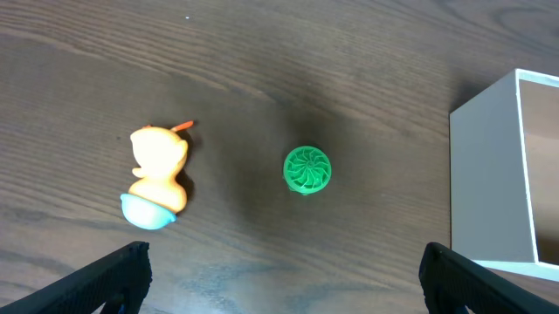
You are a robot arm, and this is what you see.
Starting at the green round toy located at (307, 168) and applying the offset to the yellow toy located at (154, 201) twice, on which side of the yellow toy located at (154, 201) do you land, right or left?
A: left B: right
A

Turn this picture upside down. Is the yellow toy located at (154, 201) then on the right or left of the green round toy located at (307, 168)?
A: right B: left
A

